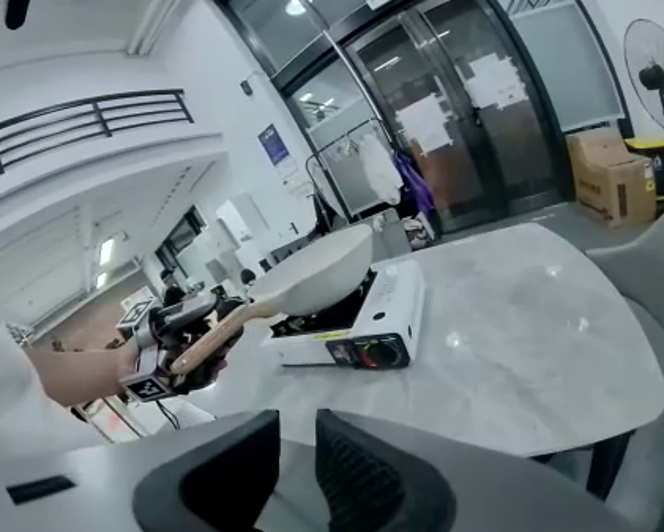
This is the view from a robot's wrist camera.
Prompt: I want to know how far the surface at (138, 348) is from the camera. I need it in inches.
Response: 10.2 inches

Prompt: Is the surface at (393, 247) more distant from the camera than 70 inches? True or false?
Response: true

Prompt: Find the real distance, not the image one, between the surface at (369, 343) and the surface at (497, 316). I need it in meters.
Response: 0.231 meters

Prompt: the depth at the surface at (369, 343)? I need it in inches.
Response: 14.3 inches

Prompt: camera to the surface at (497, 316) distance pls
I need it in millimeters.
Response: 373 millimeters

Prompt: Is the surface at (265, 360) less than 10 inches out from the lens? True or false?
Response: false

